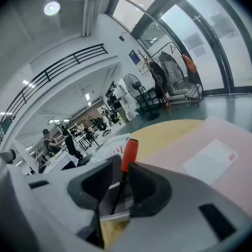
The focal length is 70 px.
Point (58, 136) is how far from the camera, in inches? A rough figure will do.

~133 in

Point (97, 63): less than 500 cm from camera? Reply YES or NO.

YES

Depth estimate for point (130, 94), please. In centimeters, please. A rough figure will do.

~277 cm

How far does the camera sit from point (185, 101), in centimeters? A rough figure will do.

~162 cm

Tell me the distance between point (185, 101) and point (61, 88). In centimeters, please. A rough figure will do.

~361 cm

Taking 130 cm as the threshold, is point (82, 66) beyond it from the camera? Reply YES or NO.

YES

